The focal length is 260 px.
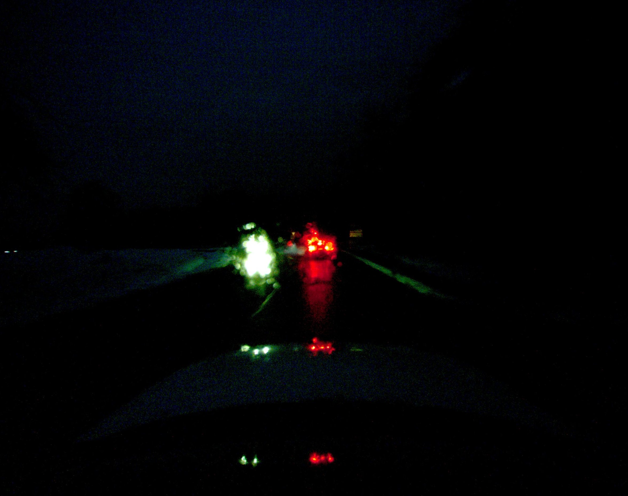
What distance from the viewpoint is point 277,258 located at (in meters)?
30.7

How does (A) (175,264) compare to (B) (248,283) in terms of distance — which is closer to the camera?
(B) (248,283)

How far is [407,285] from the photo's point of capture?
8862 mm

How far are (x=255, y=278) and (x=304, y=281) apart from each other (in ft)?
7.65

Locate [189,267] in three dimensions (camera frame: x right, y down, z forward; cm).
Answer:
(-911, 144, 1918)

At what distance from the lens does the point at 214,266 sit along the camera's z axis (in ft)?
59.0

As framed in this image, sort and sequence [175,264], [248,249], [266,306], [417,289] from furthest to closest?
[248,249] → [175,264] → [417,289] → [266,306]

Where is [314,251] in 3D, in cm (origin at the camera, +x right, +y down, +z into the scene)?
(7, 37, 2363)

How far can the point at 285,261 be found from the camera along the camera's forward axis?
30.9 meters

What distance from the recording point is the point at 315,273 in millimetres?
12453

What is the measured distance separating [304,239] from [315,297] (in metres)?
24.1

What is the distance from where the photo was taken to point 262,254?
3643 centimetres

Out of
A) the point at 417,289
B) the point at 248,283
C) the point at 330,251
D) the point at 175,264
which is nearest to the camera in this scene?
the point at 417,289

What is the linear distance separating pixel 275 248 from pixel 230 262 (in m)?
9.72

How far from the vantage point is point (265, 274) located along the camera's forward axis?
500 inches

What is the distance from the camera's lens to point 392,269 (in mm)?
12315

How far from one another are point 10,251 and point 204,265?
6807 cm

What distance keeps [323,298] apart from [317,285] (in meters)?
2.01

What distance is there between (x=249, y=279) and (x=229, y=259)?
13.4 meters

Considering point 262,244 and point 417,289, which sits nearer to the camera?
point 417,289

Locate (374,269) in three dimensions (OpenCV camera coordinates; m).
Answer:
(3.28, 1.12, 13.85)

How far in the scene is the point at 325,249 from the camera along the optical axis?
23624mm

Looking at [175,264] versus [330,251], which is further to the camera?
[330,251]
